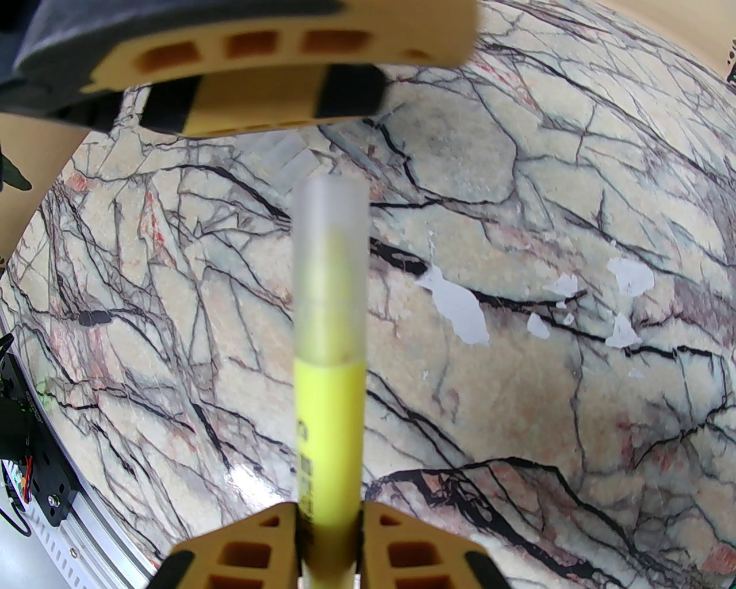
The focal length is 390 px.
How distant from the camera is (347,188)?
0.068 m

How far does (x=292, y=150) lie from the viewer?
0.891 ft

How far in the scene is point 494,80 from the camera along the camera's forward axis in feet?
0.804

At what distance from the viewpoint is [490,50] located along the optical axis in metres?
0.258

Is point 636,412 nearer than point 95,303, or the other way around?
point 636,412

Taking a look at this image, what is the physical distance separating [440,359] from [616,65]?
31.9 cm

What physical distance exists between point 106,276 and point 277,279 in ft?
0.556

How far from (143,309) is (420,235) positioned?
0.203 meters

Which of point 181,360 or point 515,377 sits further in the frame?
point 181,360

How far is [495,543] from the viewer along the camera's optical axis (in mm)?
154

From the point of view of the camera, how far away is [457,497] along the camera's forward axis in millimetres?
169

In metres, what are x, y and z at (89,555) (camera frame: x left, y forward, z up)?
(0.201, 0.211, -0.214)

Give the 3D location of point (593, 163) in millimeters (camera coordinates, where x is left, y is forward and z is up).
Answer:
(-178, 202, 91)

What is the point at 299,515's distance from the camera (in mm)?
79

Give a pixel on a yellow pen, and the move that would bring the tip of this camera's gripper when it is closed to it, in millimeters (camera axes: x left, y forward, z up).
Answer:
(329, 437), offset (3, -17, 22)

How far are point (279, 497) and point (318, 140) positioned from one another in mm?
240

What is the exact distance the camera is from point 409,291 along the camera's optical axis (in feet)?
0.698

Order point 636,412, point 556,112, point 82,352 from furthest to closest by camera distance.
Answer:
point 82,352 > point 556,112 > point 636,412
